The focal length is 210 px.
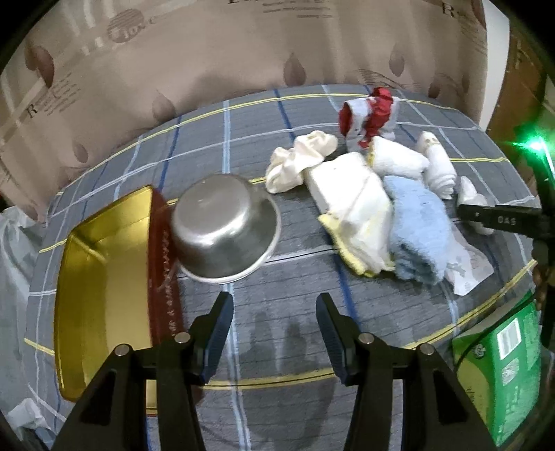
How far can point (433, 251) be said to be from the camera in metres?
0.126

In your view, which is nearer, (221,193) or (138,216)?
(221,193)

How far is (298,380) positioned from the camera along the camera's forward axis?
139mm

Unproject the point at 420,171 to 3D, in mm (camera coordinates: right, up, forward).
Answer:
(155, 71, 177)

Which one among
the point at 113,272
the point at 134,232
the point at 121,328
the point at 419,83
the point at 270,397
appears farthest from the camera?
the point at 419,83

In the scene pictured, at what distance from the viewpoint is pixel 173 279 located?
189 millimetres

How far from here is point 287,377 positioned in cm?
14.2

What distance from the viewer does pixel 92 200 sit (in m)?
0.303

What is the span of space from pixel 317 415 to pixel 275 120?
396 millimetres

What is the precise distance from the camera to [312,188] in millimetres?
211

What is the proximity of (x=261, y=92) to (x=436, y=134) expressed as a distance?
0.365 m

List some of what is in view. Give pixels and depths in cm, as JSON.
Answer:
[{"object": "steel bowl", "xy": [222, 226], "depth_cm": 17.8}]

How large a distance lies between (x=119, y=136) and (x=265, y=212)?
17.51 inches

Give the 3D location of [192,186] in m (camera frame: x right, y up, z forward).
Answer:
(-0.086, 0.055, 0.208)

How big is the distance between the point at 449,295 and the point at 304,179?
194 millimetres

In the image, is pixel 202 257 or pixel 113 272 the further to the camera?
pixel 113 272

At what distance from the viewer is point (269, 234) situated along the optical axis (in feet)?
0.668

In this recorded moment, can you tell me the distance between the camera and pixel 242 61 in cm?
30.2
